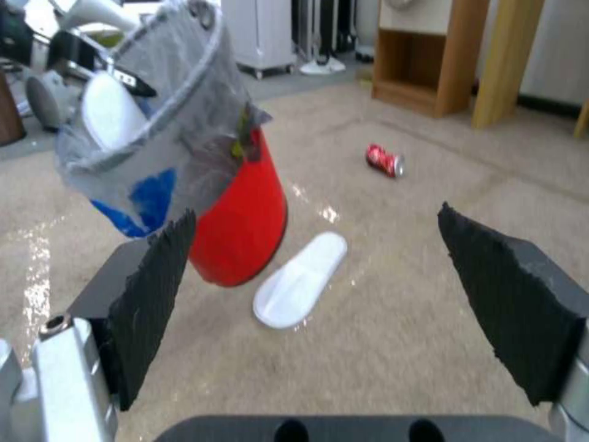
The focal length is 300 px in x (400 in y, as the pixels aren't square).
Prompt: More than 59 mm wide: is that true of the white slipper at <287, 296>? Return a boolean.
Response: true

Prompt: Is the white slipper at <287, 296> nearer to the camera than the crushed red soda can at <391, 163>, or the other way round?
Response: the white slipper

